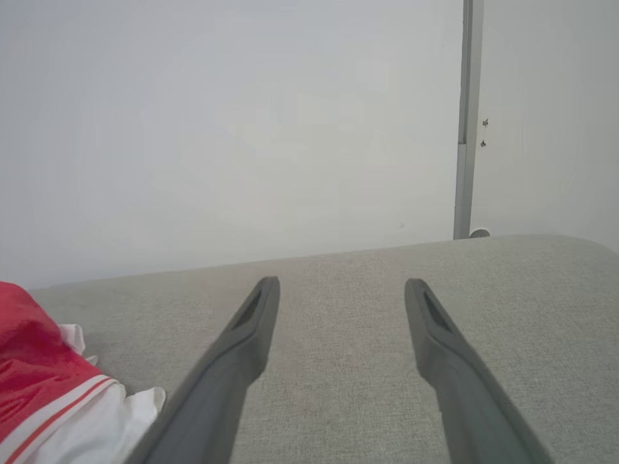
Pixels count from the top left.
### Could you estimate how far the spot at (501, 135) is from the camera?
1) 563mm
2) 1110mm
1

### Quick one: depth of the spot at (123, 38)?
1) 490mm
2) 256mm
1

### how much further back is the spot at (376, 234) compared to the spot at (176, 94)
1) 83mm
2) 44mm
1

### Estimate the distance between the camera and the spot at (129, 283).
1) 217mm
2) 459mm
2

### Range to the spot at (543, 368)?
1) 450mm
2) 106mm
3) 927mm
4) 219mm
4

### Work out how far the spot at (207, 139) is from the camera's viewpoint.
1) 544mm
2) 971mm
1

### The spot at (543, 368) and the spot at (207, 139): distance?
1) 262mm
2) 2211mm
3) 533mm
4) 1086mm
3

